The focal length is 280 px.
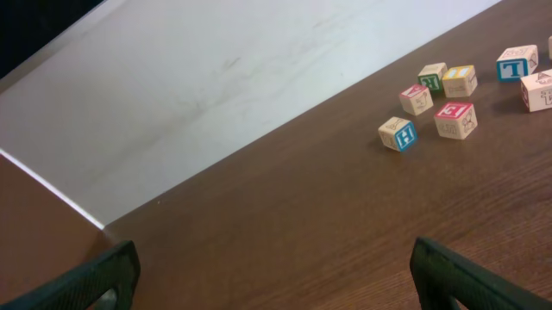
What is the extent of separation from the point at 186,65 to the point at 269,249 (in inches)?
15.53

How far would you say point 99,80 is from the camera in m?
0.550

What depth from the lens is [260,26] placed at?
526mm

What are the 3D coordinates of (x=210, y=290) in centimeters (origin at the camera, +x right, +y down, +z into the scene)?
(-8.2, 16.7, 34.4)

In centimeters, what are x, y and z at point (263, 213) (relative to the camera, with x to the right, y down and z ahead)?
(-2.0, 8.4, 41.1)

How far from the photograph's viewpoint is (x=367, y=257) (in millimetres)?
268

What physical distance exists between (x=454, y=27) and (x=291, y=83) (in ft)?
1.132

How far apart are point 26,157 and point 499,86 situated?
889 millimetres

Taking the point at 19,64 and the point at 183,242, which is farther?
the point at 19,64

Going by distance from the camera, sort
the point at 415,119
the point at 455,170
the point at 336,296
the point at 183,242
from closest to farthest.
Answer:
1. the point at 336,296
2. the point at 455,170
3. the point at 415,119
4. the point at 183,242

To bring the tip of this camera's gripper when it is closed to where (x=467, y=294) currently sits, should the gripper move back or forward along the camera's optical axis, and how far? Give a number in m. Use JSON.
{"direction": "back", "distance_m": 0.028}

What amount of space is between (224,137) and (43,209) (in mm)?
439

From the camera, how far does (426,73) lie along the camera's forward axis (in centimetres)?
41.3

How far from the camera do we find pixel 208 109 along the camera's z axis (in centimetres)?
59.5

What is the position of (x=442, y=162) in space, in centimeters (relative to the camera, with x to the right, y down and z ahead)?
(18.5, 0.7, 31.0)

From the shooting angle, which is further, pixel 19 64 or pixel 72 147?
pixel 72 147

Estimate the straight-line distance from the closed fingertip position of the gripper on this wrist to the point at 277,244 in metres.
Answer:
0.261

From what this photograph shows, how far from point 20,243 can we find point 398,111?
749 mm

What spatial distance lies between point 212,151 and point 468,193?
0.505m

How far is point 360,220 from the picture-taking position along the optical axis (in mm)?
307

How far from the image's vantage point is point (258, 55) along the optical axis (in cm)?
55.1

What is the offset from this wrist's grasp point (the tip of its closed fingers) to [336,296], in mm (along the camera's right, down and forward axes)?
(55, 95, 159)

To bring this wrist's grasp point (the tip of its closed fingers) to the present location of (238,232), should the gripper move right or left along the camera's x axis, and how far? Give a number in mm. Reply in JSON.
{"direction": "left", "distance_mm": 55}

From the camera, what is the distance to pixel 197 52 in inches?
21.20

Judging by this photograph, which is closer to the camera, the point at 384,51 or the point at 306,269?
the point at 306,269

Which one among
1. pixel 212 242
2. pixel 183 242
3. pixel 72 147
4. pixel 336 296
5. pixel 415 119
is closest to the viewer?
pixel 336 296

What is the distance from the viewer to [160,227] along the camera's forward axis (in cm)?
54.9
